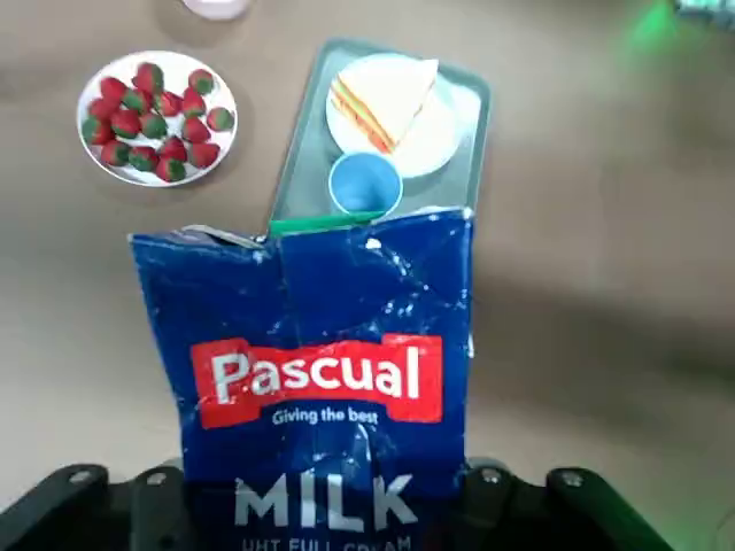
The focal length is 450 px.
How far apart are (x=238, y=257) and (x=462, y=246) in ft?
0.13

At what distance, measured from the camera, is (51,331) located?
49.0 cm

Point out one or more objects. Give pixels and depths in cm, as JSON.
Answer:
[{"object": "blue milk carton", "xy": [323, 369], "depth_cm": 8.6}]

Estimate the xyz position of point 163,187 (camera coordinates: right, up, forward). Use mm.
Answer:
(-253, 116, 545)

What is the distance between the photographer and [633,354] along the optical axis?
1.959 ft

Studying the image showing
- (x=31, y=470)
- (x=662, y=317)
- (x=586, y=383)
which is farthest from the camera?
(x=662, y=317)

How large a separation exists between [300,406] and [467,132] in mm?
595

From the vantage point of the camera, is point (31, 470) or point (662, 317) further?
point (662, 317)

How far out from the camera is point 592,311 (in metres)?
0.60

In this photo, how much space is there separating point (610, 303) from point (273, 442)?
0.63 meters

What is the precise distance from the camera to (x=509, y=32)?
0.68 meters

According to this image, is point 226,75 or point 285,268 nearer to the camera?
point 285,268

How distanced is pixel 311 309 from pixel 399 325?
1.7cm

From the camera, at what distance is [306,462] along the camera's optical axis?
8.8 cm

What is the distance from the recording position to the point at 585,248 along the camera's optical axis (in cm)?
62.1

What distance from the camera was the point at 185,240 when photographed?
8.4 cm

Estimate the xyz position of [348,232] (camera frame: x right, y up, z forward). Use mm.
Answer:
(-4, 9, 81)

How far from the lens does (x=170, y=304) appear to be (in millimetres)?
84
